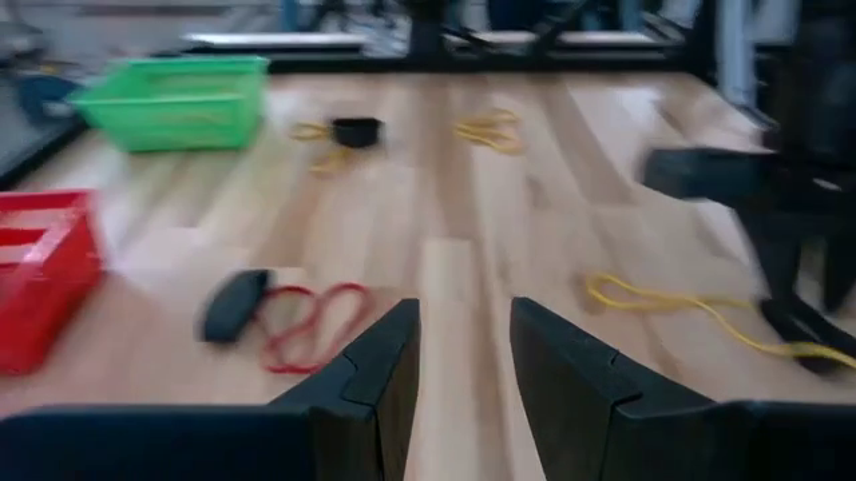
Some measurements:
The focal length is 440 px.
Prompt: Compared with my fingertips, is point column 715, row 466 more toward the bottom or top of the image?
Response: Bottom.

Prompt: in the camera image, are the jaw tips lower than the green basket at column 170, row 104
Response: Yes.

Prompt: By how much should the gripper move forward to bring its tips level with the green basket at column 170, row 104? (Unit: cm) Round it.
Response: 31

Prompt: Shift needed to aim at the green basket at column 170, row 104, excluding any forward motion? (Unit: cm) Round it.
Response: left 25 / up 4

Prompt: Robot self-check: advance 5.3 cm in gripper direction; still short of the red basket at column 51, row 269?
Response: Yes.

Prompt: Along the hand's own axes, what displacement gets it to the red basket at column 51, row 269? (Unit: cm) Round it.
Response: left 23 / down 4 / forward 13

